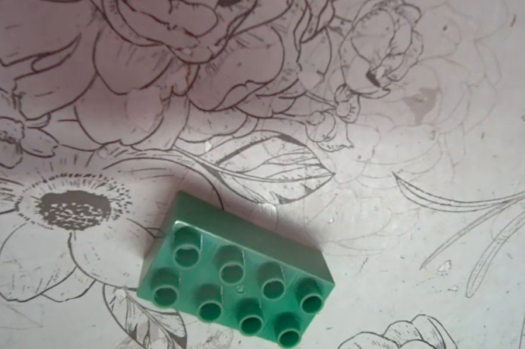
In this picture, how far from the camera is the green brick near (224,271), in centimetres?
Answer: 13.4
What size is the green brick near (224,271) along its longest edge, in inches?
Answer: 2.4
